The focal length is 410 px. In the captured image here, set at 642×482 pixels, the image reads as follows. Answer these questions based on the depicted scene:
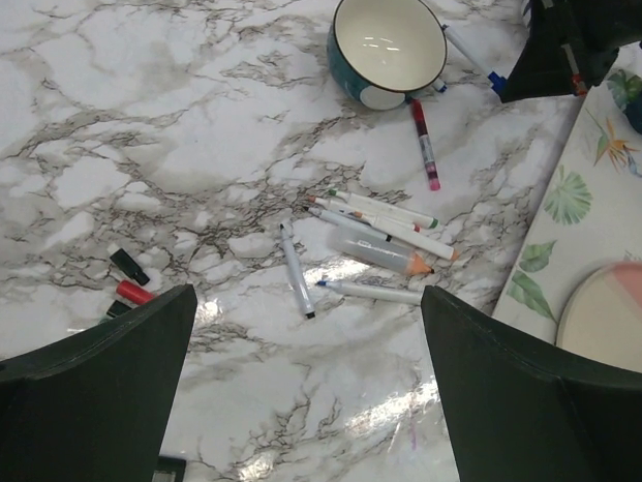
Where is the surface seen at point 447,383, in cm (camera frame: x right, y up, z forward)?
(3.8, -4.3, 12.1)

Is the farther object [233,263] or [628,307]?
[628,307]

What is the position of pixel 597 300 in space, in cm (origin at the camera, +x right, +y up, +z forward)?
(28.7, -6.2, 41.4)

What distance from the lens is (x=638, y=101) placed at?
1.595 ft

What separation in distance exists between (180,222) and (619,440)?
341 mm

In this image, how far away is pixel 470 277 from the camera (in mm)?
404

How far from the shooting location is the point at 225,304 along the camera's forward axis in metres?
0.34

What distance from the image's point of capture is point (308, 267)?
1.209ft

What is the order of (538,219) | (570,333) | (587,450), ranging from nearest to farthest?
(587,450) → (570,333) → (538,219)

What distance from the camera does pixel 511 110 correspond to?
18.34 inches

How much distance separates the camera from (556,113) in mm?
482

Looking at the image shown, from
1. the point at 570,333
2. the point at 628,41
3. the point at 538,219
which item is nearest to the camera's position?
the point at 628,41

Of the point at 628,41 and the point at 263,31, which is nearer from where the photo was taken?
the point at 628,41

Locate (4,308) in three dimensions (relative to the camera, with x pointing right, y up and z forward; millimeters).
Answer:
(-240, -51, 306)

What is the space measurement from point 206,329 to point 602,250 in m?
0.42

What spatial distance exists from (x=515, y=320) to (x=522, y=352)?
1.161 ft

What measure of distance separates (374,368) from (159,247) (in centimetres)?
21.5

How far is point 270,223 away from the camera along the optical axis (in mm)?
369

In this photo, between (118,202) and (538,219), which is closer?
(118,202)

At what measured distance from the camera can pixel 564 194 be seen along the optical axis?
1.468ft

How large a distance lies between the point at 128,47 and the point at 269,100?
0.450 feet

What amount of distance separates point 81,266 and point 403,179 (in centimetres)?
30.2

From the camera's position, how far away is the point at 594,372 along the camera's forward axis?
69mm
